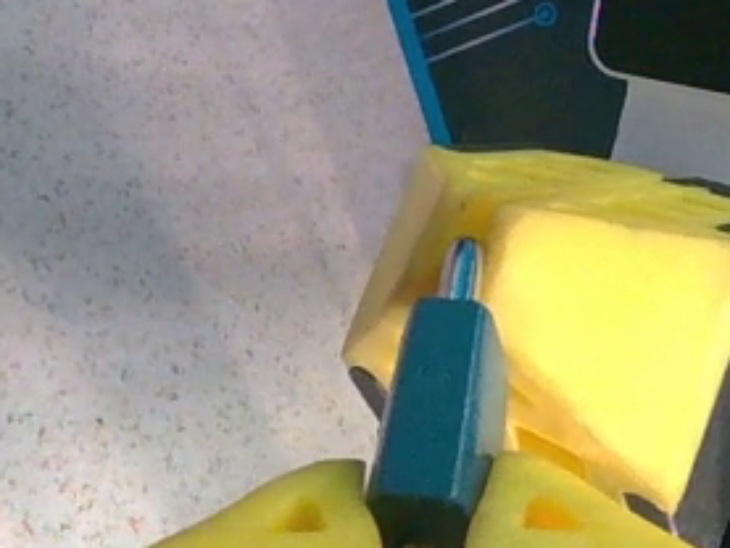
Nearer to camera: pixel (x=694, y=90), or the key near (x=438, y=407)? the key near (x=438, y=407)
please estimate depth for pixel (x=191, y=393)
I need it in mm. approximately 390 mm
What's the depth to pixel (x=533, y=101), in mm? approximately 735 mm
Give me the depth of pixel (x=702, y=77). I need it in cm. approximately 18.6 cm
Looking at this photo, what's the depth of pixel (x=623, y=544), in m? approximately 0.077 m
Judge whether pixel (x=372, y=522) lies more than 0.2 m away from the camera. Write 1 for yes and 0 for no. 0
